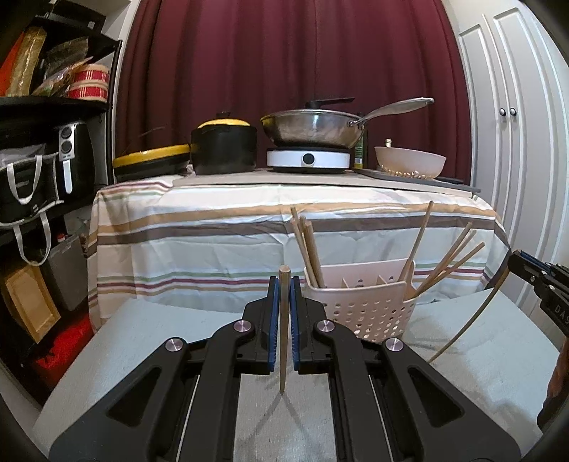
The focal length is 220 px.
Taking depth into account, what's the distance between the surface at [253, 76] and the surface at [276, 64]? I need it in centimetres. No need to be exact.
12
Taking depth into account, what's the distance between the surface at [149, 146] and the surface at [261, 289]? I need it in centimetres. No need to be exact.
89
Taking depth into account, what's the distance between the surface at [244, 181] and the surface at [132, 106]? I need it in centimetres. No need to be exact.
83
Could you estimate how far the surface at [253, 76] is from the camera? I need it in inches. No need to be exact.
32
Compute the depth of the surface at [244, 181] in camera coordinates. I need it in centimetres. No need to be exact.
53
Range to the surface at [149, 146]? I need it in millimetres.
867
